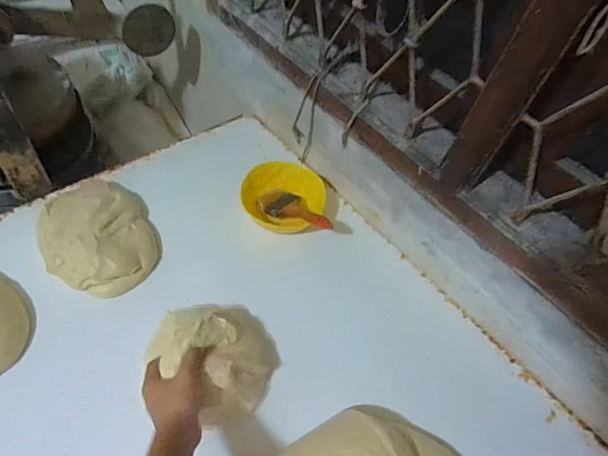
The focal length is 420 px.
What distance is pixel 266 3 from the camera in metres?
0.922

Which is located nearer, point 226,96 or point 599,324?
point 599,324

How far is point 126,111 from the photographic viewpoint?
125.8 cm

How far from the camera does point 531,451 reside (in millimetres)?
676

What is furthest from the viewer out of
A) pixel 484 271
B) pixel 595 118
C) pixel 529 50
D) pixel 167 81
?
pixel 167 81

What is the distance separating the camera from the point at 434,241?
762mm

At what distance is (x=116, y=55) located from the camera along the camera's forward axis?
1.278 meters

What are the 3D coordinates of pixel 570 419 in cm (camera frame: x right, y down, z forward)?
(42.8, 30.9, 68.3)

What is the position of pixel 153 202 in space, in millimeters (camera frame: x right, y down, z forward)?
(-315, -54, 886)

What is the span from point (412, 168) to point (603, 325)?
0.352 metres

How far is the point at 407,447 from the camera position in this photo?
576 mm

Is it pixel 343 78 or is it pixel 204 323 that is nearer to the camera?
pixel 204 323

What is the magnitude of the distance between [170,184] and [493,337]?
2.305 feet

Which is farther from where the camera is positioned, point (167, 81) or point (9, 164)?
point (167, 81)

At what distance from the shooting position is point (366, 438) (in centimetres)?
56.2

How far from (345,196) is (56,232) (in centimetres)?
54.0

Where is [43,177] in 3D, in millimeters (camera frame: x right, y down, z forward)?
(-471, -92, 768)

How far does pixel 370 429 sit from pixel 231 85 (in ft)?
2.643

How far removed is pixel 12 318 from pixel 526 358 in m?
0.819

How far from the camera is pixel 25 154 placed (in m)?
0.719

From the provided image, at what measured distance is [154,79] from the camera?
4.302 ft

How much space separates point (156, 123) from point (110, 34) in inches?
18.12

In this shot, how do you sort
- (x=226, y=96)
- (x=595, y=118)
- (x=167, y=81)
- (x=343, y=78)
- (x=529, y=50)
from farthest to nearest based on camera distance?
1. (x=167, y=81)
2. (x=226, y=96)
3. (x=343, y=78)
4. (x=595, y=118)
5. (x=529, y=50)
